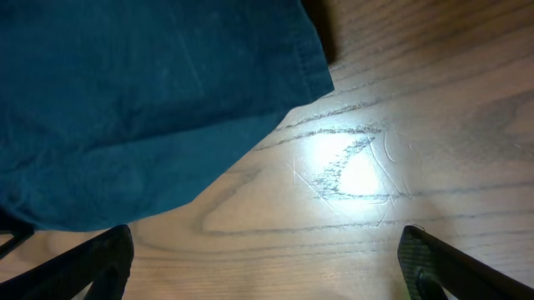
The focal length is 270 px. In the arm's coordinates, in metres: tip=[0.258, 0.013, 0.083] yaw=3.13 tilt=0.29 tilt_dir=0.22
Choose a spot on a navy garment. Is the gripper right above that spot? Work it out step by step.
Navy garment: at (151, 84)
Where the gripper would land: (307, 134)
Error right in the picture ≈ -0.108 m
Error up in the picture ≈ 0.027 m
Picture right, in the arm's axes = (cos(yaw), sin(yaw)) = (cos(3.13), sin(3.13)) = (-1.000, 0.012)
Picture up, in the arm's axes = (-sin(yaw), cos(yaw)) = (-0.012, -1.000)
Move = error right * picture right + error up * picture up = -0.108 * (-1.000, 0.012) + 0.027 * (-0.012, -1.000) = (0.108, -0.028) m
Target = tip + move = (0.258, 0.013) + (0.108, -0.028) = (0.366, -0.015) m
Length of the move = sqrt(0.108^2 + (-0.028)^2) = 0.112 m
Lined up (within 0.02 m)? 0.112 >= 0.02, so no
